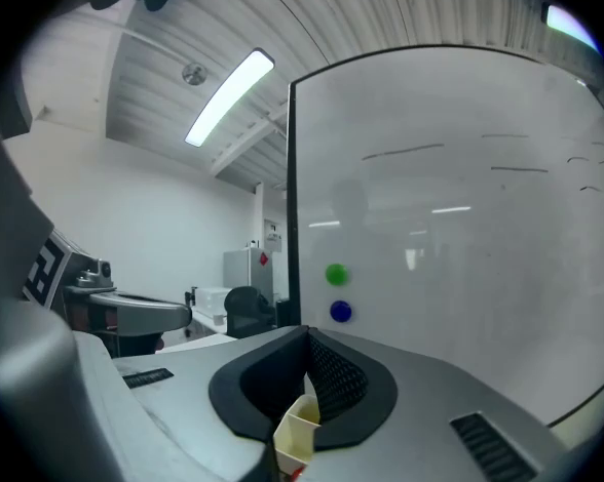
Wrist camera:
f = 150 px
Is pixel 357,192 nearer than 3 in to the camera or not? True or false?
false
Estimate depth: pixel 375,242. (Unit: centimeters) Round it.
20 cm
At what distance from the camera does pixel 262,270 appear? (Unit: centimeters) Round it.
223 cm
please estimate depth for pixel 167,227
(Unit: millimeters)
1770 mm
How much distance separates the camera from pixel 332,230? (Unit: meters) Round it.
0.23 m
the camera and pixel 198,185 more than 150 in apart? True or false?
false
